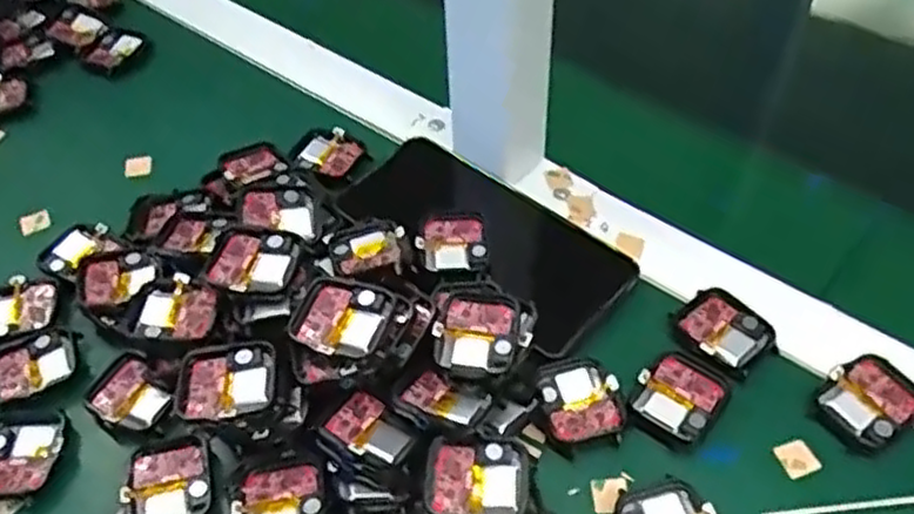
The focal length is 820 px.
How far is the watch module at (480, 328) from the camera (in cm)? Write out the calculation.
Edges: (433, 346), (527, 346)
Real size ≈ 4.4 cm
Size in the image = 527 − 433 = 94 px
Depth = focal length × real size / size in the image = 820 × 4.4 / 94 = 38.4 cm
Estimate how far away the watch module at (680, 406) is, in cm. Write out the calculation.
Edges: (637, 373), (715, 423)
Real size ≈ 4.3 cm
Size in the image = √((715 − 637)² + (423 − 373)²) = 93 px
Depth = focal length × real size / size in the image = 820 × 4.3 / 93 = 37.9 cm
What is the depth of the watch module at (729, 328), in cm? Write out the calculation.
Edges: (684, 304), (758, 358)
Real size ≈ 4.5 cm
Size in the image = √((758 − 684)² + (358 − 304)²) = 92 px
Depth = focal length × real size / size in the image = 820 × 4.5 / 92 = 40.1 cm
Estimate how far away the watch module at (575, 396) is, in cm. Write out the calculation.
Edges: (539, 405), (624, 405)
Real size ≈ 3.9 cm
Size in the image = 624 − 539 = 85 px
Depth = focal length × real size / size in the image = 820 × 3.9 / 85 = 37.6 cm
